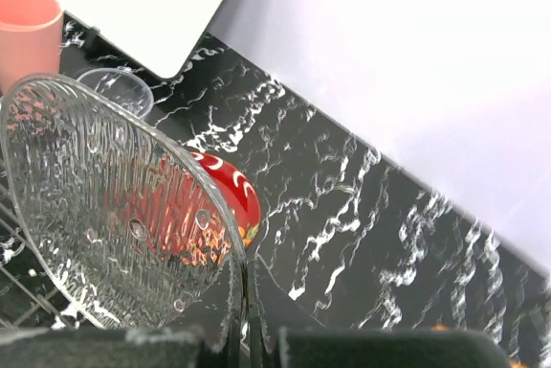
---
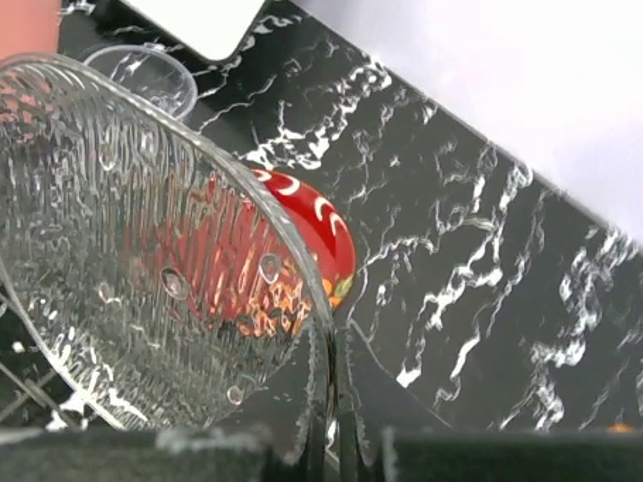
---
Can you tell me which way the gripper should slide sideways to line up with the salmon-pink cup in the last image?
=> Left.
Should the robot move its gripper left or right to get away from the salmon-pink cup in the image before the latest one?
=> Right.
